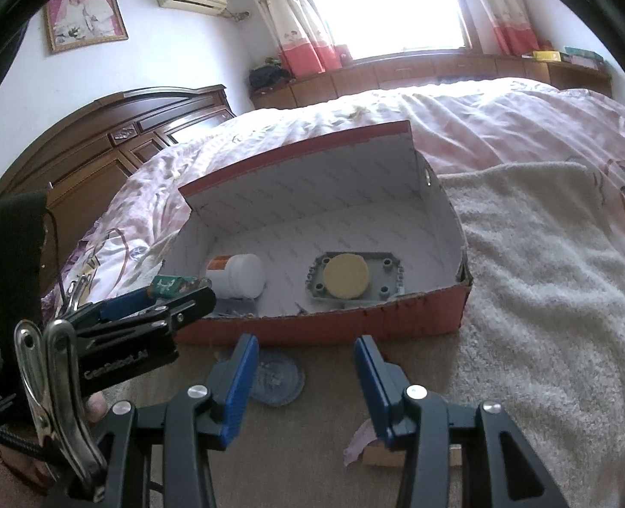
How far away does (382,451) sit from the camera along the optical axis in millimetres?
113

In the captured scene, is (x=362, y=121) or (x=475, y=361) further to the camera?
(x=362, y=121)

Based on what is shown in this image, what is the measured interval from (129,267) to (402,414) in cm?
57.0

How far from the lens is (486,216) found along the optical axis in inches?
8.48

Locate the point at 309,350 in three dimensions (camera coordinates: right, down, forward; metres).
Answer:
(-0.002, 0.071, 0.187)

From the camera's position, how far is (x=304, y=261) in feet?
0.834

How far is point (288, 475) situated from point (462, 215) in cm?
26.2

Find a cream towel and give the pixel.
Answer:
[543,280]

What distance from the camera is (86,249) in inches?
20.30

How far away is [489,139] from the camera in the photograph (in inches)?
11.34

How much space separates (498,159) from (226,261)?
342 millimetres

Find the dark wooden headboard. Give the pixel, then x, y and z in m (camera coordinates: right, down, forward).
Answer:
[114, 151], at (-0.903, -0.497, 0.890)

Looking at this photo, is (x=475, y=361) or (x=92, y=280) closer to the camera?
(x=475, y=361)

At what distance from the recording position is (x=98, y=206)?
2.494 feet

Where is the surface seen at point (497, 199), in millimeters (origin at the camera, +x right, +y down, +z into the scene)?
(195, -61, 224)

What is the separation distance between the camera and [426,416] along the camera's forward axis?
5.8 cm

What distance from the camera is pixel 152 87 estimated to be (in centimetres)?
106.9

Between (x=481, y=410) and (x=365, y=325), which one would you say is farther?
(x=365, y=325)

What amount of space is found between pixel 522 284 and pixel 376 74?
7.610ft
